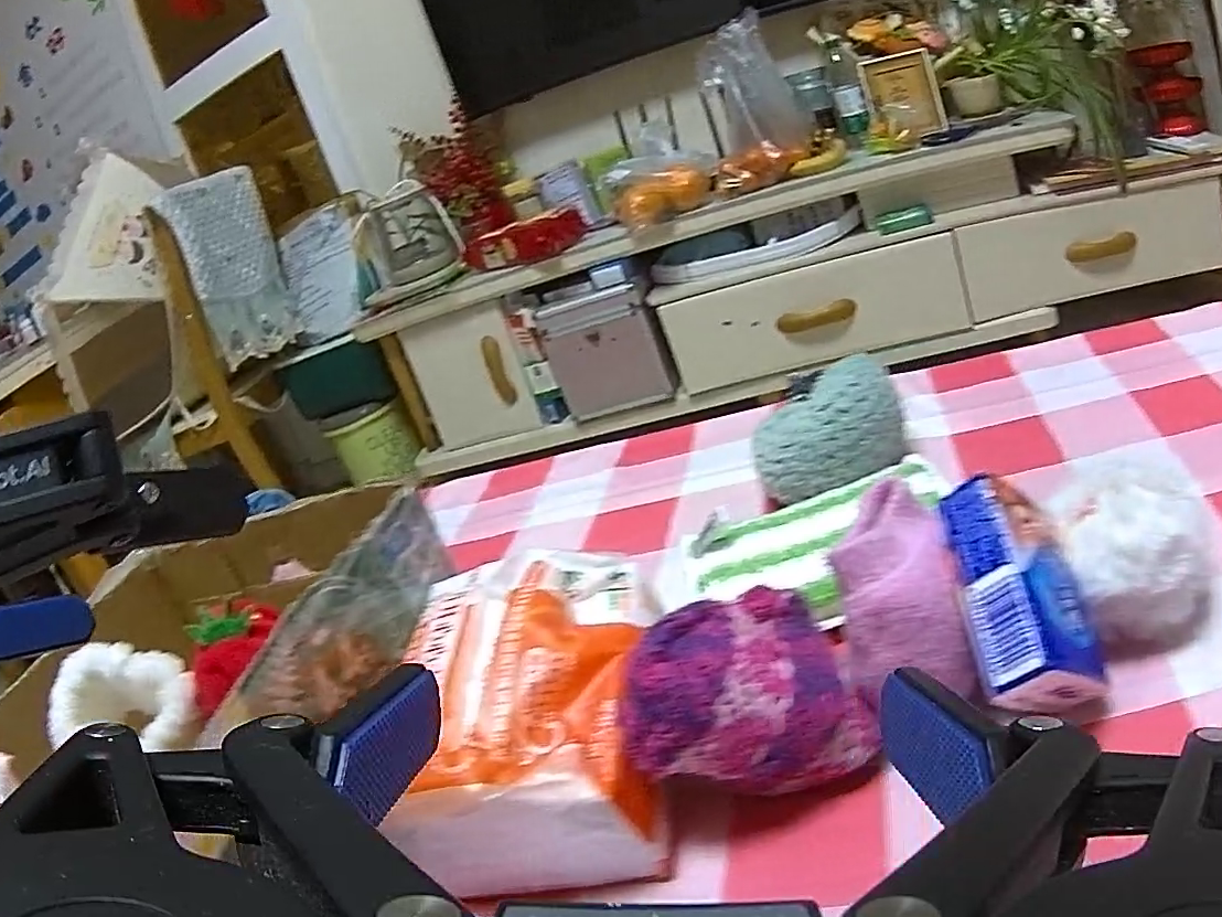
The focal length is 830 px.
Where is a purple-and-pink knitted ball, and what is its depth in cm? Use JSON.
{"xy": [742, 688], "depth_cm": 23.8}
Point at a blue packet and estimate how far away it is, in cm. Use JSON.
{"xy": [1018, 609], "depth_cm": 21.6}
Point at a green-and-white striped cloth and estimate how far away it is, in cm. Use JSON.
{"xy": [797, 542], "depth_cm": 34.5}
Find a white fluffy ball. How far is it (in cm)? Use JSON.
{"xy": [1138, 554], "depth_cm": 23.3}
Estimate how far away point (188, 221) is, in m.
1.348
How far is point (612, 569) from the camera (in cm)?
32.2
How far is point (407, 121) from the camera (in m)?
1.567
